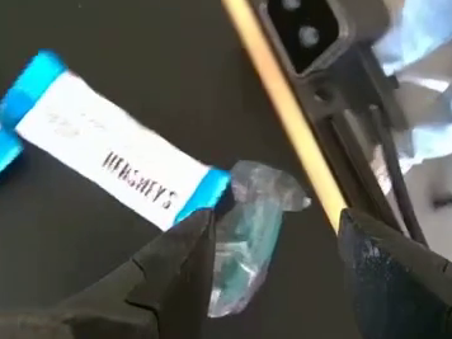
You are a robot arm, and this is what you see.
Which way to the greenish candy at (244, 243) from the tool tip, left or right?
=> Left
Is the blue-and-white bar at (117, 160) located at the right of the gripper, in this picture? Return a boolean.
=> False
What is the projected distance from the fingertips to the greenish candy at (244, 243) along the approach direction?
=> About 4.2 centimeters
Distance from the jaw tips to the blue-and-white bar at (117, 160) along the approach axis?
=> About 5.2 centimeters
